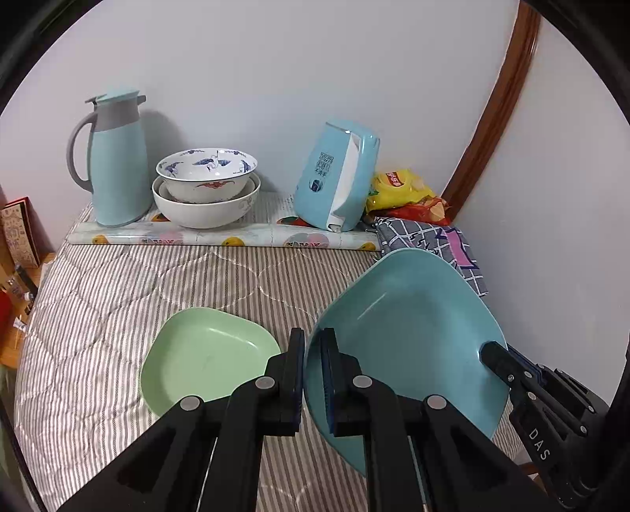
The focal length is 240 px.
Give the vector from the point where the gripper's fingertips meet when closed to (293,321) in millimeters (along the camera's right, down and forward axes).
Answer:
(-24, 29, 193)

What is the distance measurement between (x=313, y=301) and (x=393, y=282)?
209mm

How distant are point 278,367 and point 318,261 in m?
0.334

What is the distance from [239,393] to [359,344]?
0.085m

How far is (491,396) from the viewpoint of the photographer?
12.2 cm

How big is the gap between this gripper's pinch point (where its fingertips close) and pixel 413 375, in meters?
0.074

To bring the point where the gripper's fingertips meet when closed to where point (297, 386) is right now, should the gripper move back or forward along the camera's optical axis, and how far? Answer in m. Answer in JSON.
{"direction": "back", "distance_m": 0.054}

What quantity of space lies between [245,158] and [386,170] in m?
0.357

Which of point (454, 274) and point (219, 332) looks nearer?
point (454, 274)

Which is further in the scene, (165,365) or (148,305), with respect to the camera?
(148,305)

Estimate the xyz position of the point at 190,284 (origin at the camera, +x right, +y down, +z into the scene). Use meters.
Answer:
(-0.171, 0.015, 0.315)

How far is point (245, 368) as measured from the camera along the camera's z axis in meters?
0.252

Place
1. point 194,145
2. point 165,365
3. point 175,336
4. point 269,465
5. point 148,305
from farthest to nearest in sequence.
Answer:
point 194,145 > point 148,305 > point 175,336 > point 165,365 > point 269,465

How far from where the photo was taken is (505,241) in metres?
0.498

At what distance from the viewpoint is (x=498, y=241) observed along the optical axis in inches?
20.53

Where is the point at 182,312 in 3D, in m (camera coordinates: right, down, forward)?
(-0.148, 0.044, 0.247)

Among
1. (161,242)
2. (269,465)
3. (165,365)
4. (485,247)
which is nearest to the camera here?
(269,465)

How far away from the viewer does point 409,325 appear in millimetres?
151

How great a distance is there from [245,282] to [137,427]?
0.249 m

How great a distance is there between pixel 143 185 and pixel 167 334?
0.968ft

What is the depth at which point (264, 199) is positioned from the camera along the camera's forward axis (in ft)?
1.639

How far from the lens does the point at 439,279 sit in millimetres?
158

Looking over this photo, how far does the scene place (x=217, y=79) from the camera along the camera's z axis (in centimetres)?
31.7

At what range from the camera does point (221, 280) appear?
1.098 ft

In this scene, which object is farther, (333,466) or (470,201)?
(470,201)

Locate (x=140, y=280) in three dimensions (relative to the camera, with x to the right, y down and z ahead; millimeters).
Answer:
(-250, 8, 292)

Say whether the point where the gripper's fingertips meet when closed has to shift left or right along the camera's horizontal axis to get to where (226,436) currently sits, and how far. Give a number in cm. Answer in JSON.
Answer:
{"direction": "left", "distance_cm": 2.2}
